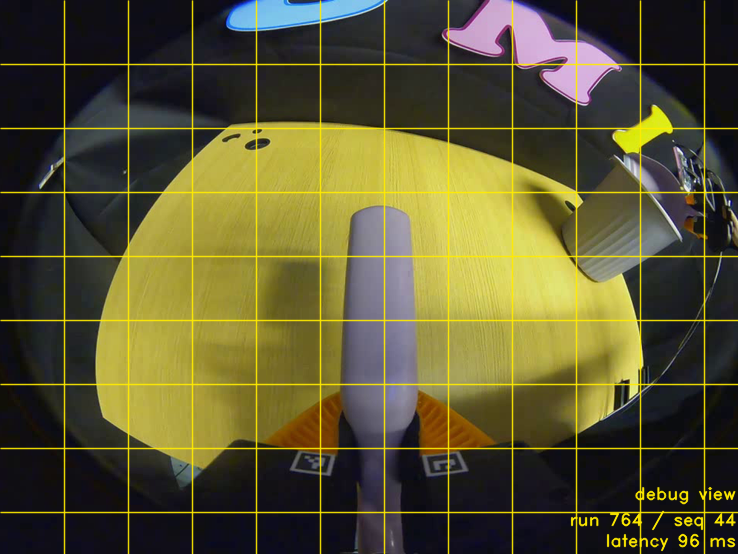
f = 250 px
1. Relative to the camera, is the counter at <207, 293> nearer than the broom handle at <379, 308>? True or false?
False
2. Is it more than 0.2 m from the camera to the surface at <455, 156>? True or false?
True
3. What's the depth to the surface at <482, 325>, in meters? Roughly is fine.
0.29 m
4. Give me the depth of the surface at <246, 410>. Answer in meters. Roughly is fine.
0.20 m
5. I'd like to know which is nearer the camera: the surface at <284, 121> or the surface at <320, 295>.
The surface at <320, 295>
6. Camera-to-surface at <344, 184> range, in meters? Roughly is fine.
0.38 m
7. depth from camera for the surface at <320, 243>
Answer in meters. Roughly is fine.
0.32 m
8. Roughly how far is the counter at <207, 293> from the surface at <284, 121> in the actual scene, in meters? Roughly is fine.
0.51 m
